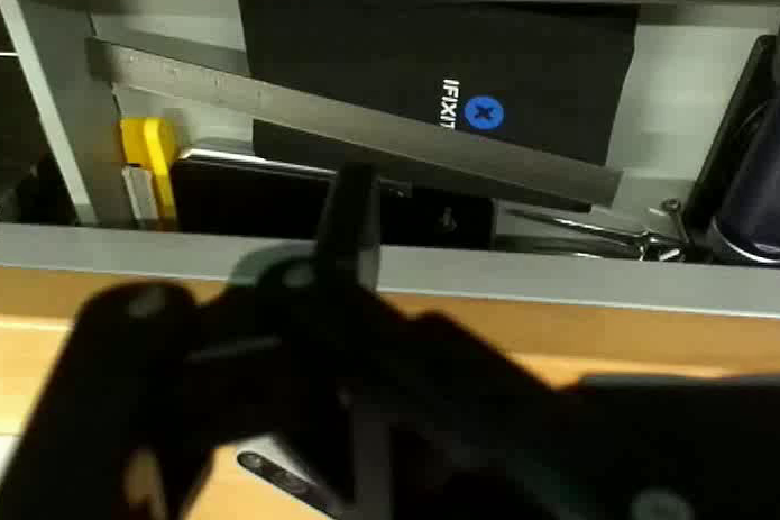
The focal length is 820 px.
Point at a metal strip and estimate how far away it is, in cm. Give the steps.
Location: (479, 156)
Endpoints: (90, 58), (616, 191)
Size in pixels = √((616 − 90)² + (191 − 58)²) = 543 px
Actual size ≈ 31.3 cm
Distance from the camera = focal length × actual size ÷ size in pixels = 820 × 31.3 ÷ 543 = 47.3 cm
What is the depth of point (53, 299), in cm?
44.0
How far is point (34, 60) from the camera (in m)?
0.44
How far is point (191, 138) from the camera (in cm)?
52.0
